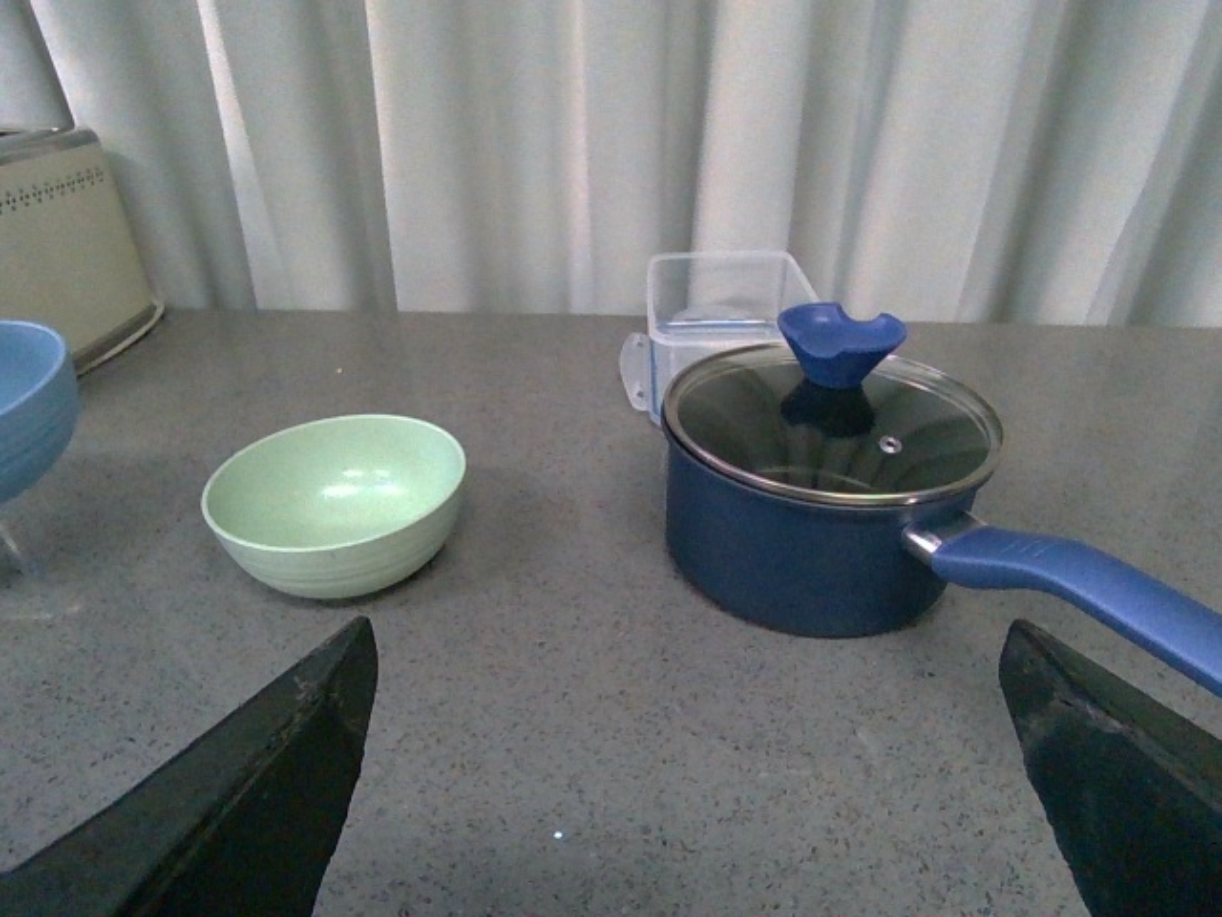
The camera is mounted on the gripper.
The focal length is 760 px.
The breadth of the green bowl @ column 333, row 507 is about 124mm.
